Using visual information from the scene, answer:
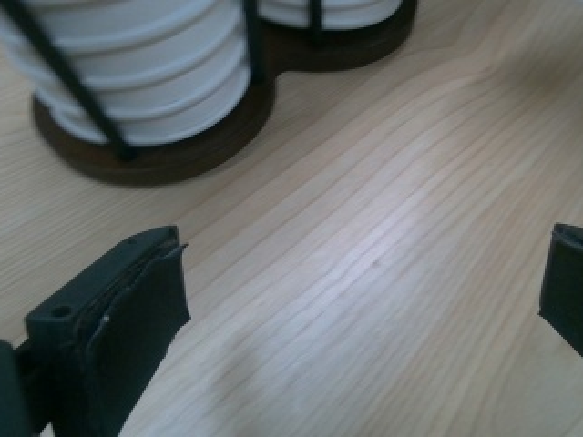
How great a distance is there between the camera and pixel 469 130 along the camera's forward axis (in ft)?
0.584

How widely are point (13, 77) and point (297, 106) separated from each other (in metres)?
0.146

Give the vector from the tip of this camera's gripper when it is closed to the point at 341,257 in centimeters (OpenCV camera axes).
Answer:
(0.2, 0.7, 3.6)

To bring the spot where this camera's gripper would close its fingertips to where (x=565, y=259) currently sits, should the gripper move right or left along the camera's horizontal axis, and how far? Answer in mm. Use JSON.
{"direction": "right", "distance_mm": 39}

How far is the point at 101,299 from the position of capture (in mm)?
66

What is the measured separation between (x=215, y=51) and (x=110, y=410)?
0.122 m

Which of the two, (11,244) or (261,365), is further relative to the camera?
(11,244)

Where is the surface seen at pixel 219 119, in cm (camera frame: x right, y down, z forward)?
(-2.9, -4.1, 16.6)

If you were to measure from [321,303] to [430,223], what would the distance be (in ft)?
0.179

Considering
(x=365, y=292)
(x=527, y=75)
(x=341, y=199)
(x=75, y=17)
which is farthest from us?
(x=527, y=75)

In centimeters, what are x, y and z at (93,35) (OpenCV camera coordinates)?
(-5.9, -5.5, 12.2)

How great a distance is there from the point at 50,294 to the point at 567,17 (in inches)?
11.62

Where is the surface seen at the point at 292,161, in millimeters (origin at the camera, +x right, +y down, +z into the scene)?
(1, -25, 173)

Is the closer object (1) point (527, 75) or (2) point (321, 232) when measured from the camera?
(2) point (321, 232)

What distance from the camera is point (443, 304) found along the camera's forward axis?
137 mm

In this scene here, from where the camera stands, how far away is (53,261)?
15.4 centimetres

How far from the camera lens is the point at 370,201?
0.527ft

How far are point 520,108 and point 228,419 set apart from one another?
0.184 meters

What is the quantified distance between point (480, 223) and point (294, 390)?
0.095 metres

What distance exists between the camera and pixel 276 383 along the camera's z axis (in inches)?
5.01

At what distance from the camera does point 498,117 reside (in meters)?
0.181

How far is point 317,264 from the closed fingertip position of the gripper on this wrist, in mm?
37

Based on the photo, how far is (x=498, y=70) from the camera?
198 mm

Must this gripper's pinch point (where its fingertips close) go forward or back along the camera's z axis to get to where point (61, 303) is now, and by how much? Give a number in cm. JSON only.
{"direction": "back", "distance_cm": 4.9}

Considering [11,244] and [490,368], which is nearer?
[490,368]

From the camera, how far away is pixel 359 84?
196 millimetres

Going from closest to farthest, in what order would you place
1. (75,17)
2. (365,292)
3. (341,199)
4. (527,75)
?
(75,17)
(365,292)
(341,199)
(527,75)
